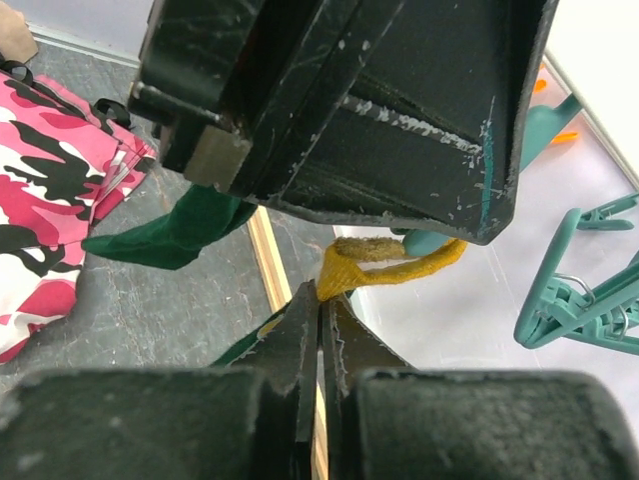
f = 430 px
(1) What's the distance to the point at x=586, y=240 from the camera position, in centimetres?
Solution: 43.3
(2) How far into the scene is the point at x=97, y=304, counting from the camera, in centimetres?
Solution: 47.2
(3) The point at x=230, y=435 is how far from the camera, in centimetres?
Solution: 3.1
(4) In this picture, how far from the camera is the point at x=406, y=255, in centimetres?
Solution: 12.8
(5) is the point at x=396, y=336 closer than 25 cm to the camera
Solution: No.
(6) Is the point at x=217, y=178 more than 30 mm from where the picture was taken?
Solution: Yes.
